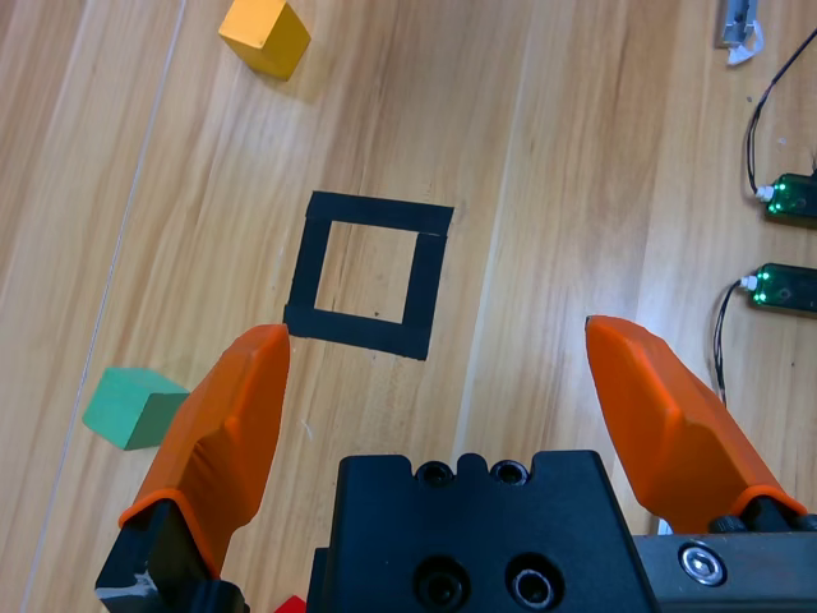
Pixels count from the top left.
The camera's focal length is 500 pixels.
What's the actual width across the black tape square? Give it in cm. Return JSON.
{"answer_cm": 10.0}
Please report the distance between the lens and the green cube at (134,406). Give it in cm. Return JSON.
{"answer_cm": 31.5}
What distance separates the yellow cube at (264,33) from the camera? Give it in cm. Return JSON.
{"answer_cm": 33.8}
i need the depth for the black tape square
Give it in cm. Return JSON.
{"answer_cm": 32.5}
